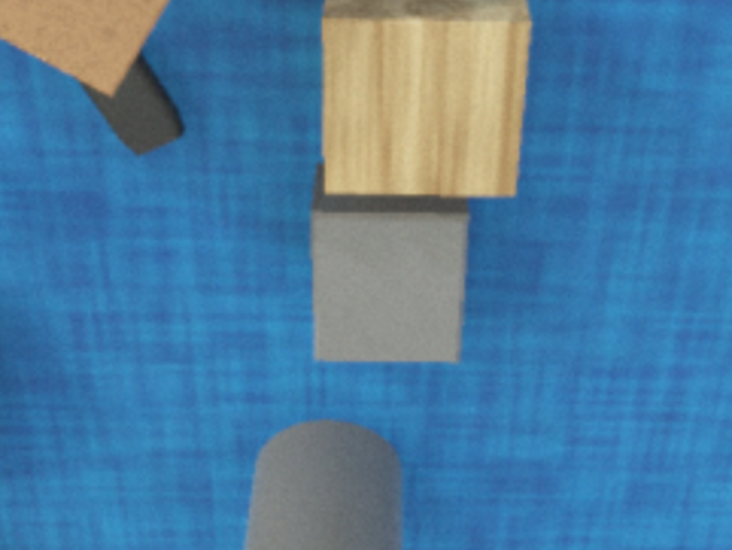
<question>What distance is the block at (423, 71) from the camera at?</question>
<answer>Depth: 25.0 cm.</answer>
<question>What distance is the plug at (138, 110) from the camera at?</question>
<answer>Depth: 29.9 cm.</answer>
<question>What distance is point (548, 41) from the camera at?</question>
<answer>Depth: 29.2 cm.</answer>
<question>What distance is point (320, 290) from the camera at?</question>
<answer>Depth: 30.9 cm.</answer>
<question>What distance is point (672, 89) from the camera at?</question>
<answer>Depth: 30.0 cm.</answer>
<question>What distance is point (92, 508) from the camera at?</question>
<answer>Depth: 40.0 cm.</answer>
